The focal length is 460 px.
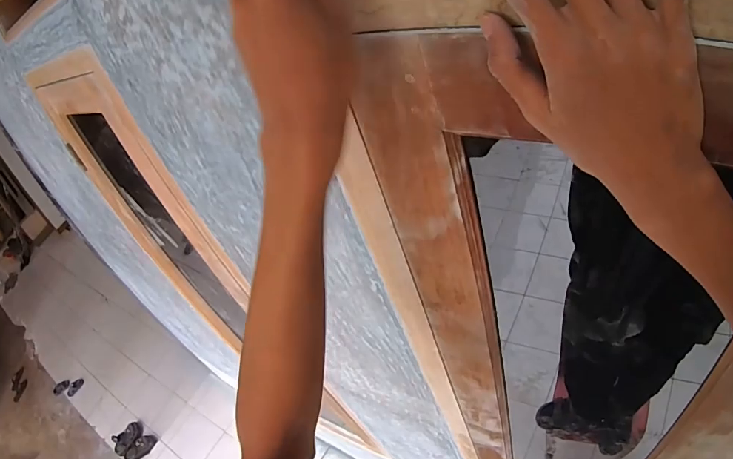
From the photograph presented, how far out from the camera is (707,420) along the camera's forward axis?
0.376 meters

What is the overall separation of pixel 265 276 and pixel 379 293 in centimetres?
25.5

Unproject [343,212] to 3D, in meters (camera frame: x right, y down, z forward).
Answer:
(-0.021, -0.016, 0.433)

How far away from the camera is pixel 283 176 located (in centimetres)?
25.4

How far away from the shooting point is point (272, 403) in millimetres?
306

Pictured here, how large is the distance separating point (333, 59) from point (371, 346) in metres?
0.513

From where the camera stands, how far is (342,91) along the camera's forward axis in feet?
0.783

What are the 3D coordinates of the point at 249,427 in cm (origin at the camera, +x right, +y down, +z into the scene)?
(-8.9, 15.0, 31.5)

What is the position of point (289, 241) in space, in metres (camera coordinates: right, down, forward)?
(-0.045, 0.007, 0.265)

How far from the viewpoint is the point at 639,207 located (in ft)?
0.660

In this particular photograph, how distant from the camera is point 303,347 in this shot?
0.302 metres

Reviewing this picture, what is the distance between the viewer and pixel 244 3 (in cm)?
21.0

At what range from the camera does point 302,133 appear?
9.40 inches

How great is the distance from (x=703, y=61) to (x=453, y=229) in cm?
23.5

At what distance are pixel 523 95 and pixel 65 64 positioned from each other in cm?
66.9

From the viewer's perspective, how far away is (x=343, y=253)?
0.497 metres
